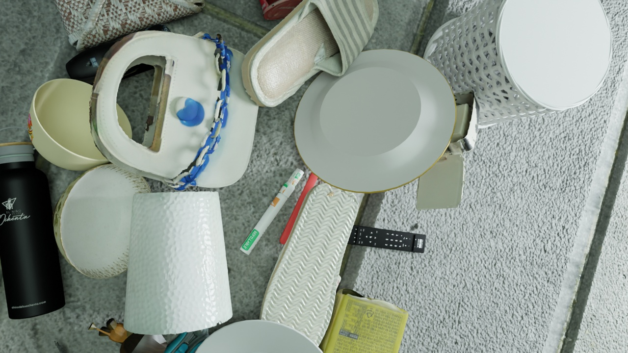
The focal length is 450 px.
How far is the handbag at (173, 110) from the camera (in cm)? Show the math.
Edge pixels: (89, 110), (257, 108)
Real size across the line of sight ≈ 20.9 cm
Size in the image = √((257 - 89)² + (110 - 108)²) = 168 px
Depth = focal length × real size / size in the image = 450 × 20.9 / 168 = 56.0 cm
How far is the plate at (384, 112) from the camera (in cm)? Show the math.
Edge pixels: (294, 118), (456, 118)
Real size across the line of sight ≈ 22.5 cm
Size in the image = 456 - 294 = 162 px
Depth = focal length × real size / size in the image = 450 × 22.5 / 162 = 62.5 cm
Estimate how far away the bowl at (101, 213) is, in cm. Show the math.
Edge pixels: (114, 165), (82, 274)
Real size across the line of sight ≈ 14.2 cm
Size in the image = √((114 - 82)² + (274 - 165)²) = 114 px
Depth = focal length × real size / size in the image = 450 × 14.2 / 114 = 56.1 cm
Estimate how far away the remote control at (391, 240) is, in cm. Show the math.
Edge pixels: (350, 235), (425, 244)
Real size across the line of sight ≈ 12.0 cm
Size in the image = √((425 - 350)² + (244 - 235)²) = 76 px
Depth = focal length × real size / size in the image = 450 × 12.0 / 76 = 71.1 cm
